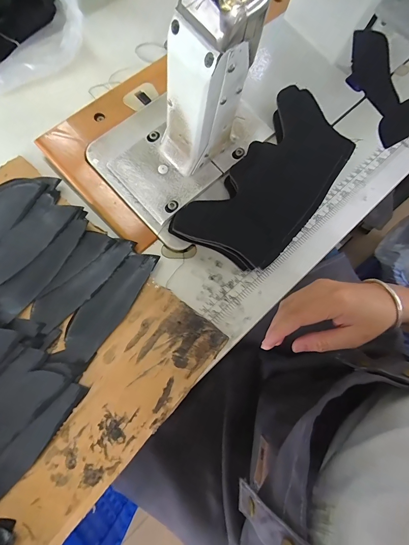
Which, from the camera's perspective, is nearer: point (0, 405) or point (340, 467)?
point (340, 467)

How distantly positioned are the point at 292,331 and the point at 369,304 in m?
0.076

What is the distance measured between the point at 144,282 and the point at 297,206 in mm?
200

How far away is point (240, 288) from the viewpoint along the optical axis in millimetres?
332

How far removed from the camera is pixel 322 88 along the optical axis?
45.6 centimetres

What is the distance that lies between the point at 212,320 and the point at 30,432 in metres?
0.204

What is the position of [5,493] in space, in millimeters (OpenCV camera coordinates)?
(-179, 199, 261)

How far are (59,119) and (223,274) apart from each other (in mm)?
316

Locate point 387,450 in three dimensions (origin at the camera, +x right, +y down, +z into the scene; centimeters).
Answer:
(14.3, 13.9, 22.7)

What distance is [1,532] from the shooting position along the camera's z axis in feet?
0.816

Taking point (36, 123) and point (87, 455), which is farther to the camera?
point (36, 123)

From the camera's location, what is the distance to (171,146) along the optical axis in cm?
34.4

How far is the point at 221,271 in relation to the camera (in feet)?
1.107

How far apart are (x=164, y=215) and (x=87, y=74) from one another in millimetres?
270

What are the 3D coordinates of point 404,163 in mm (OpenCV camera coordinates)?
(269, -146, 391)

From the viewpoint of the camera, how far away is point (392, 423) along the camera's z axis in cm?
24.1

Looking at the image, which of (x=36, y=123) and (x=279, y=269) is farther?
(x=36, y=123)

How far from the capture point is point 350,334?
0.270 m

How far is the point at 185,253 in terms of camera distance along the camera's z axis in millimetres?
345

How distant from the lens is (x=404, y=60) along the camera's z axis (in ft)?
1.501

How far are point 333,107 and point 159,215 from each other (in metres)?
0.346

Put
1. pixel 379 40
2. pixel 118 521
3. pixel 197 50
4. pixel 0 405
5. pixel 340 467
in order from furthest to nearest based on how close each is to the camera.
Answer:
pixel 118 521
pixel 379 40
pixel 0 405
pixel 340 467
pixel 197 50

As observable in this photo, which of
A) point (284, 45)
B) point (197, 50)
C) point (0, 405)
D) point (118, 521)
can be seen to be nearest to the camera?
point (197, 50)
